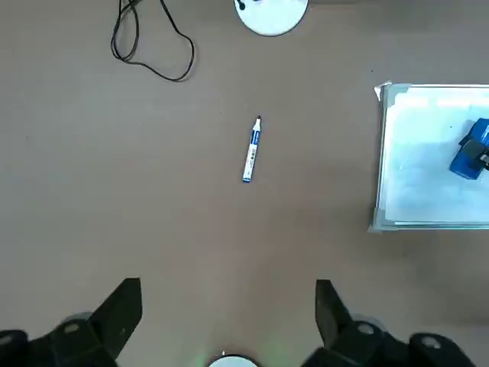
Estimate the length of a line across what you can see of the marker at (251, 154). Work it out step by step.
Real size ≈ 13.7 cm
Edges: (246, 182), (259, 115)
Size in pixels = sqrt((259 - 246)^2 + (182 - 115)^2) = 68 px
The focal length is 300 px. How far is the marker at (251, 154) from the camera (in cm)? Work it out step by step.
Distance from the camera = focal length * real size / size in pixels = 300 * 13.7 / 68 = 60.4 cm
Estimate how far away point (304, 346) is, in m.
0.688
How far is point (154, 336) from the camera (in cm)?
69.0
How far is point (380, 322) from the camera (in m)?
0.674
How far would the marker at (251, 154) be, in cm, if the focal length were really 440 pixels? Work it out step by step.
Distance from the camera = focal length * real size / size in pixels = 440 * 13.7 / 68 = 88.6 cm
